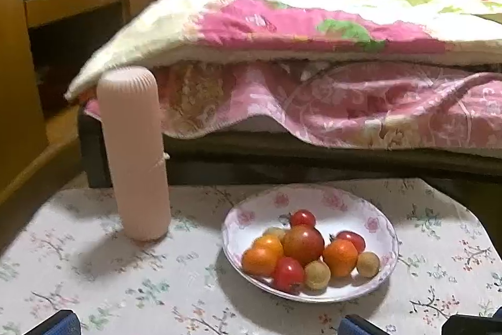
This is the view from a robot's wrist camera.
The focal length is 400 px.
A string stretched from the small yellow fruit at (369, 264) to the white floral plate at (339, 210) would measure 4.3 in.
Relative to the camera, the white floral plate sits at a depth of 17.8 in.
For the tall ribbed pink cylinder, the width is 2.3 in.
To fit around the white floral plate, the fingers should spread 7.1 in.
